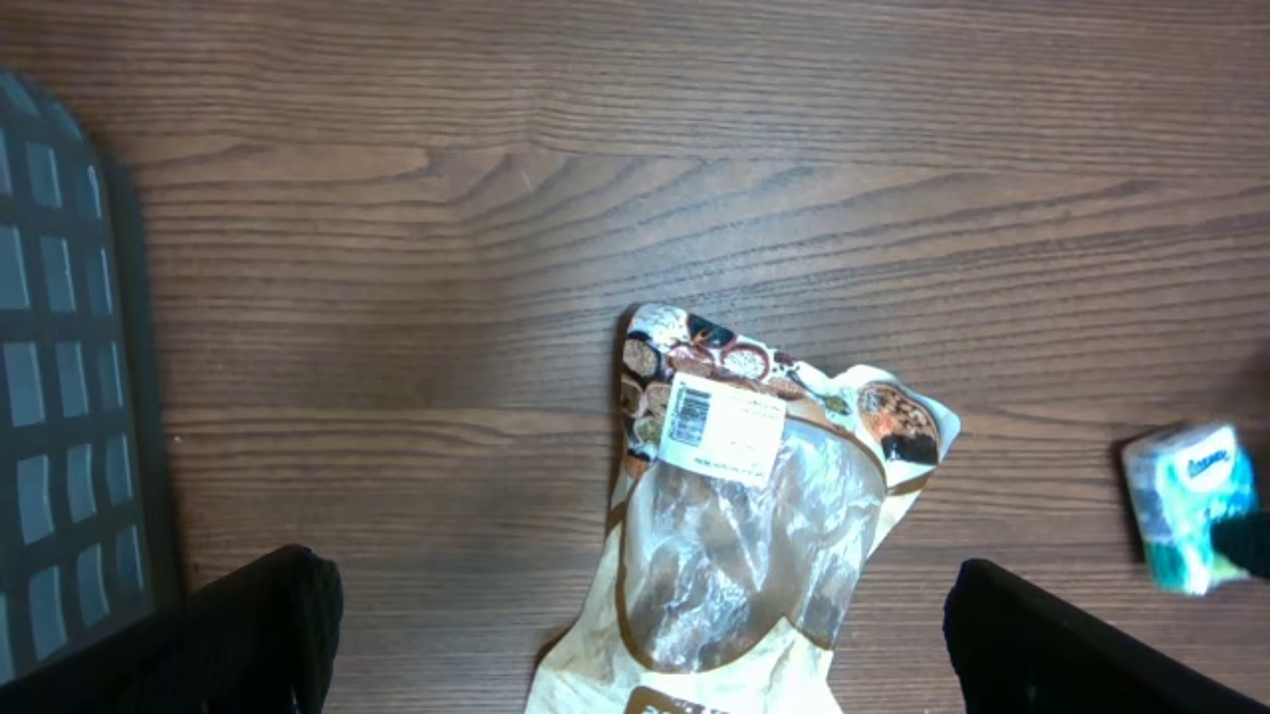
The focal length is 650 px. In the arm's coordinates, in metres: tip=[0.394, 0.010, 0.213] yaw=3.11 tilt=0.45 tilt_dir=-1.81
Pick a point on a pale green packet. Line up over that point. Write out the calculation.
Pale green packet: at (1187, 465)
Going straight down, the gripper lands at: (591, 422)
Offset right in the image ~ 0.294 m
Offset up in the image ~ -0.018 m
Image right, in the arm's axes = (cos(yaw), sin(yaw)) = (cos(3.11), sin(3.11)) = (-1.000, 0.032)
Image up, in the arm's axes = (-sin(yaw), cos(yaw)) = (-0.032, -1.000)
Move = offset right * image right + offset up * image up = 0.294 * (-1.000, 0.032) + (-0.018) * (-0.032, -1.000) = (-0.293, 0.027) m
Goal = tip + move = (0.394, 0.010) + (-0.293, 0.027) = (0.101, 0.037) m
Distance to move = sqrt((-0.293)**2 + 0.027**2) = 0.294 m
Lined up already (within 0.02 m)? 0.294 >= 0.02, so no
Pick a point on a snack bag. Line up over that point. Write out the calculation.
Snack bag: at (782, 455)
Going straight down, the gripper lands at: (591, 422)
Offset right in the image ~ 0.078 m
Offset up in the image ~ -0.008 m
Image right, in the arm's axes = (cos(yaw), sin(yaw)) = (cos(3.11), sin(3.11)) = (-1.000, 0.032)
Image up, in the arm's axes = (-sin(yaw), cos(yaw)) = (-0.032, -1.000)
Move = offset right * image right + offset up * image up = 0.078 * (-1.000, 0.032) + (-0.008) * (-0.032, -1.000) = (-0.078, 0.010) m
Goal = tip + move = (0.394, 0.010) + (-0.078, 0.010) = (0.316, 0.020) m
Distance to move = sqrt((-0.078)**2 + 0.010**2) = 0.079 m
Lined up already (within 0.02 m)? 0.079 >= 0.02, so no
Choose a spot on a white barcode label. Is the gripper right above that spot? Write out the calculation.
White barcode label: at (725, 419)
Going straight down, the gripper lands at: (591, 422)
Offset right in the image ~ 0.054 m
Offset up in the image ~ 0.007 m
Image right, in the arm's axes = (cos(yaw), sin(yaw)) = (cos(3.11), sin(3.11)) = (-1.000, 0.032)
Image up, in the arm's axes = (-sin(yaw), cos(yaw)) = (-0.032, -1.000)
Move = offset right * image right + offset up * image up = 0.054 * (-1.000, 0.032) + 0.007 * (-0.032, -1.000) = (-0.054, -0.005) m
Goal = tip + move = (0.394, 0.010) + (-0.054, -0.005) = (0.340, 0.005) m
Distance to move = sqrt((-0.054)**2 + (-0.005)**2) = 0.054 m
Lined up (within 0.02 m)? 0.054 >= 0.02, so no
